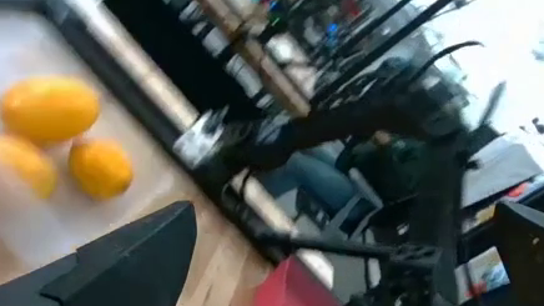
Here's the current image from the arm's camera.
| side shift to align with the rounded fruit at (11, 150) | 28.2 centimeters to the left |
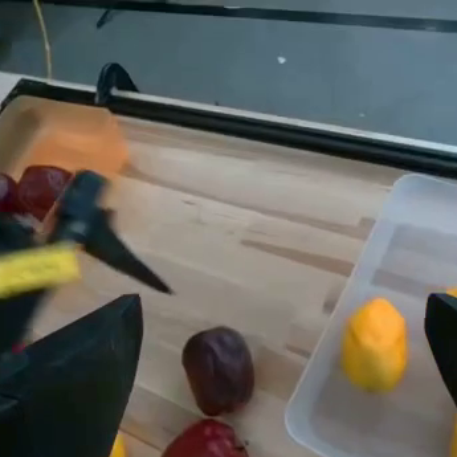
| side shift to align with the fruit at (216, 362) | 4.2 centimeters to the left |
